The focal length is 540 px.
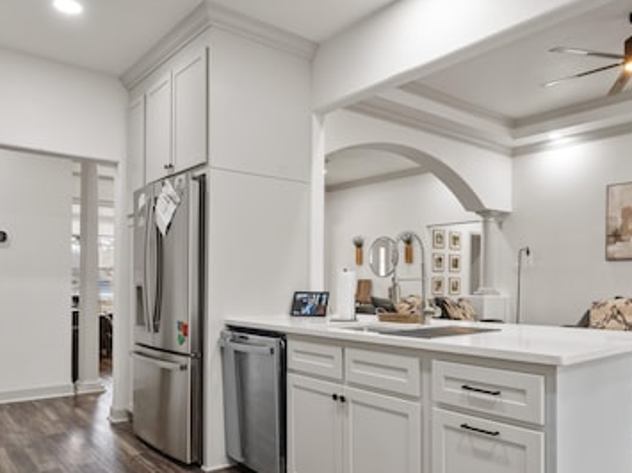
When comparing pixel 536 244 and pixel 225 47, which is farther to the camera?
pixel 536 244

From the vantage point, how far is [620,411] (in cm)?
183

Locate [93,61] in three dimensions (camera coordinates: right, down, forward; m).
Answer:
(-1.67, -1.30, 4.18)

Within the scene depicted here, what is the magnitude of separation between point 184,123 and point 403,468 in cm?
252

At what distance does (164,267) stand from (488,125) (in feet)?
12.9

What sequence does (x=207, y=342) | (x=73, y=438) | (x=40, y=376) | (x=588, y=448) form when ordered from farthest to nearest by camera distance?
(x=40, y=376), (x=73, y=438), (x=207, y=342), (x=588, y=448)

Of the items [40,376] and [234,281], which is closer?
[234,281]

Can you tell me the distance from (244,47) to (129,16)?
76cm

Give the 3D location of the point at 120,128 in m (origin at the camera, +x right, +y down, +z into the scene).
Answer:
(-1.57, -0.86, 4.44)

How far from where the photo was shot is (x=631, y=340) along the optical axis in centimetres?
195

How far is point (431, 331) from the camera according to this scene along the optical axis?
97.7 inches

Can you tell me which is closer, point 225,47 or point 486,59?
point 225,47

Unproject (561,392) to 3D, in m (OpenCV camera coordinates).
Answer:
(0.74, 0.47, 1.56)

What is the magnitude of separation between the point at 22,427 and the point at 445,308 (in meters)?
4.34

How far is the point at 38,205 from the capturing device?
5190mm

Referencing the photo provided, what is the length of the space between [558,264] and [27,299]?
554 centimetres

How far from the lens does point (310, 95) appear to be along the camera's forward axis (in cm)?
376

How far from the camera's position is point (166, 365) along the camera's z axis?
3294 mm

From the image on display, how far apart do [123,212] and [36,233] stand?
1.36 meters

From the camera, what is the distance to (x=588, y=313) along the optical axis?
5.41 meters

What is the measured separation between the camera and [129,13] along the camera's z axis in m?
3.47

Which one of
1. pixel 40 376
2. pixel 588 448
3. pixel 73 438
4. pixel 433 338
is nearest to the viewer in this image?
pixel 588 448

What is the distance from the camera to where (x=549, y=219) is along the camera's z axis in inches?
241
